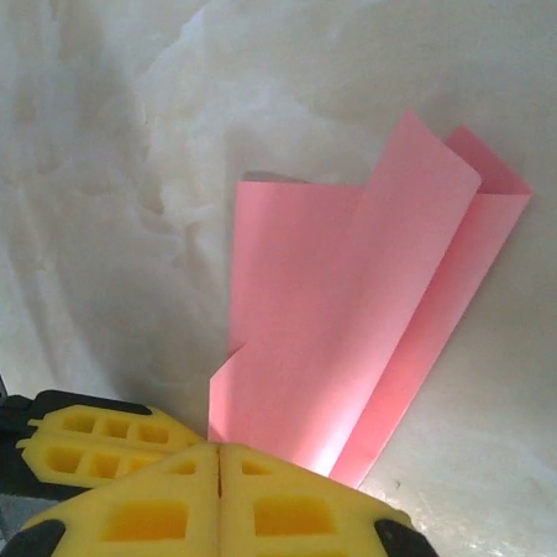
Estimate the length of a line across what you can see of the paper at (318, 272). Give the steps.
Physical span ≈ 6.6 cm
Endpoints: (234, 223), (442, 344)
Span in pixels = √((442 - 234)² + (344 - 223)²) = 241 px
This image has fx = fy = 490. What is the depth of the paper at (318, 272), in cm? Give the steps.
Distance = focal length × physical span / span in pixels = 490 × 6.6 / 241 = 13.4 cm
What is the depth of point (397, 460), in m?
0.120
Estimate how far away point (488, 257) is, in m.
0.102
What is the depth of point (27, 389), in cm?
25.2
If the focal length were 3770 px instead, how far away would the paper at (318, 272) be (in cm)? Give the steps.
Distance = focal length × physical span / span in pixels = 3770 × 6.6 / 241 = 103.2 cm
